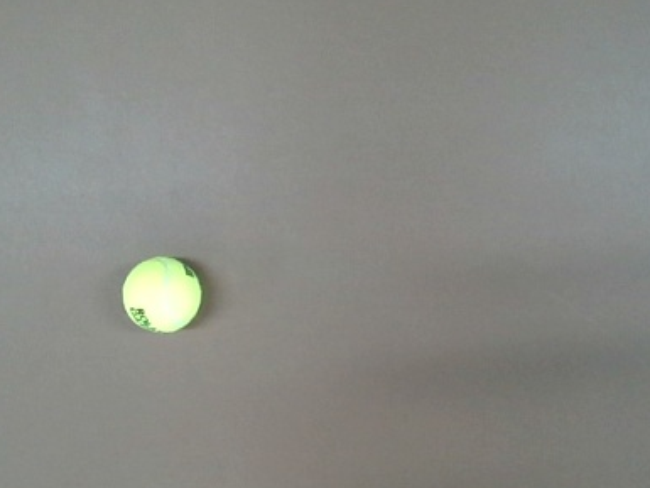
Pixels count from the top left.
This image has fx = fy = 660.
viewer distance to the point at (628, 443) = 63.4 centimeters
the point at (382, 188) z distance from camera = 61.5 centimeters
real distance the point at (605, 444) to the point at (316, 186) = 38.0 centimeters
camera-to-point at (233, 392) distance = 62.3 centimeters
distance camera to the point at (88, 92) = 60.5 centimeters
the point at (382, 188) distance from the point at (628, 443) = 35.0 centimeters
the point at (605, 444) camera depth = 63.3 centimeters
